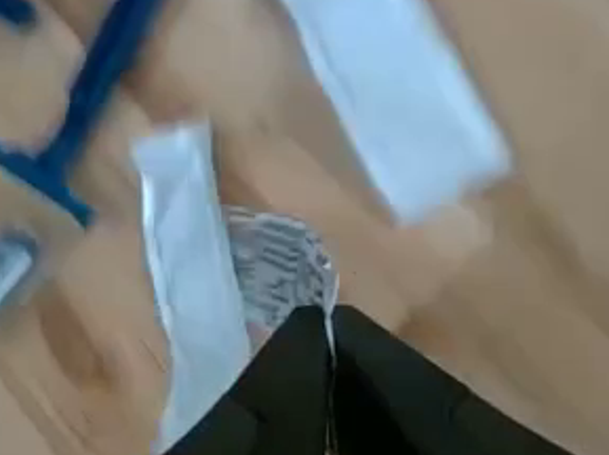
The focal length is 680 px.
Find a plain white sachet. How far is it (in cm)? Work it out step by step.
Position in the image: (393, 76)
Edges: (315, 69), (429, 6)
Size in the image = sqrt((429 - 315)^2 + (69 - 6)^2) = 130 px
Physical size: about 2.9 cm
Distance = focal length * physical size / size in the image = 680 * 2.9 / 130 = 15.2 cm
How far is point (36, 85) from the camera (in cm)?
20.0
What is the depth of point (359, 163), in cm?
16.1
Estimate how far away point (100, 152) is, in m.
0.19
